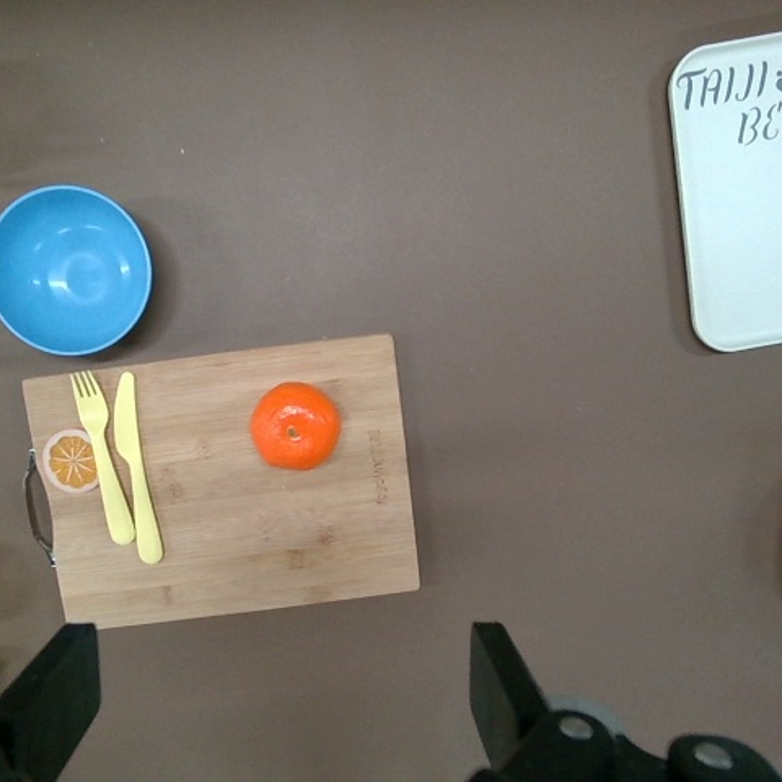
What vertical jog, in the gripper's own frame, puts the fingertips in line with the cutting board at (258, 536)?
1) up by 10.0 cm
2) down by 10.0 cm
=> 2
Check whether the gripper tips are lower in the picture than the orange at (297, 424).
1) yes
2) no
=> 1
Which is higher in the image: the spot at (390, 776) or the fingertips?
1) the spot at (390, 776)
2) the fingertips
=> 2
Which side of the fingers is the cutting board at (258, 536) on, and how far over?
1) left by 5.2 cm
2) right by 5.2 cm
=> 1
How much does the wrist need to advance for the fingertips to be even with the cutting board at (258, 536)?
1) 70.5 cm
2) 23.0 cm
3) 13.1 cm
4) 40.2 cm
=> 4
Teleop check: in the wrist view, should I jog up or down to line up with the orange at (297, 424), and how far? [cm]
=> Up by 1.1 cm.
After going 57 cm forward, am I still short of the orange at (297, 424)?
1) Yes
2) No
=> 2
